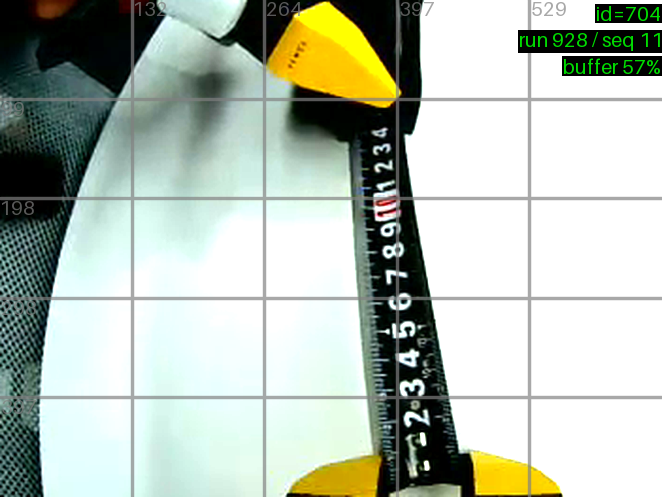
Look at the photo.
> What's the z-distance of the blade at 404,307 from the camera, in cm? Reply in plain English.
Close to 12.3 cm.
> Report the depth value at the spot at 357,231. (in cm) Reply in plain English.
Looks like 15.9 cm.
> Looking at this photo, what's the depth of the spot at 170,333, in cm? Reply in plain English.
Somewhere near 16.6 cm.
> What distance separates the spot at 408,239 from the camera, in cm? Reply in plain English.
Roughly 13.8 cm from the viewpoint.
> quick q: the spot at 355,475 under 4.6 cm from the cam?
no
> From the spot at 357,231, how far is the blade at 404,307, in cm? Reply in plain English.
Just about 4.5 cm.
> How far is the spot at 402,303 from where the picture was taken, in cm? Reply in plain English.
Close to 12.4 cm.
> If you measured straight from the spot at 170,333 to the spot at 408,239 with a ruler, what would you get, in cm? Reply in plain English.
My estimate is 11.1 cm.
